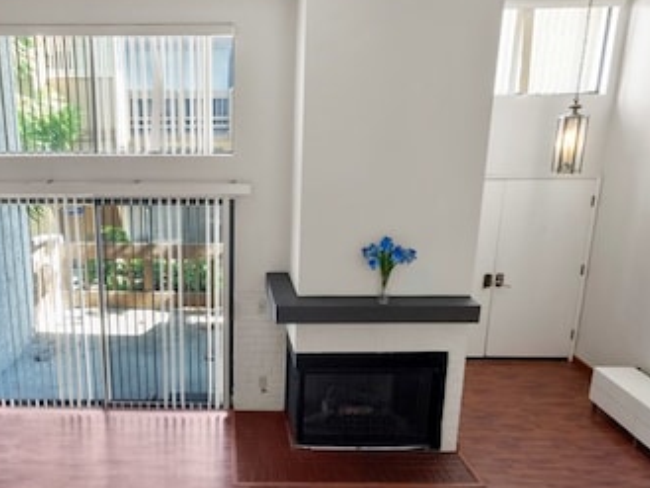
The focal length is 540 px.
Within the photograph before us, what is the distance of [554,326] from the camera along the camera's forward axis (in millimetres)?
5990

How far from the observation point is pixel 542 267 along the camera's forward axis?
19.1ft

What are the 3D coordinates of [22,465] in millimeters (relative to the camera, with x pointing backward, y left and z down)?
(-3620, 2199, 1621)

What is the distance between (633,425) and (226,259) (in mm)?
3304

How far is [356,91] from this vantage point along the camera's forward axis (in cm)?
373

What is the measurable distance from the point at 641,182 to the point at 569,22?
156 centimetres

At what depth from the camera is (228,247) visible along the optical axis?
4.32 meters

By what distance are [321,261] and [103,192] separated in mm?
1745

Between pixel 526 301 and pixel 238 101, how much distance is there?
139 inches

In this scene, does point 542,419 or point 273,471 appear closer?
point 273,471

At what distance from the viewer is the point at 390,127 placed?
12.6 feet

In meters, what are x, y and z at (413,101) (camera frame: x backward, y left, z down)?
(-3.82, -0.55, -0.95)

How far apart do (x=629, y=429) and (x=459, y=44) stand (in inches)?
125

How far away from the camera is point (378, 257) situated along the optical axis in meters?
3.95

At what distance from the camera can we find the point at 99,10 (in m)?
3.73

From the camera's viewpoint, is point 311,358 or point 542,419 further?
point 542,419

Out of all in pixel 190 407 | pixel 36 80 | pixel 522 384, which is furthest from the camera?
pixel 522 384

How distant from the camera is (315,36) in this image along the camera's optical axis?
11.8ft

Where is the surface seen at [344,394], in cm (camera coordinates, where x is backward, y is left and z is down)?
(-432, -11, 115)

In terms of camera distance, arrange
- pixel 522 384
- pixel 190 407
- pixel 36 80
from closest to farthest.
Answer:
pixel 36 80
pixel 190 407
pixel 522 384

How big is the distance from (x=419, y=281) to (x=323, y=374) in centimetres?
99

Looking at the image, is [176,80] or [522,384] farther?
[522,384]

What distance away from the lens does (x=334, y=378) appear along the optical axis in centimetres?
425
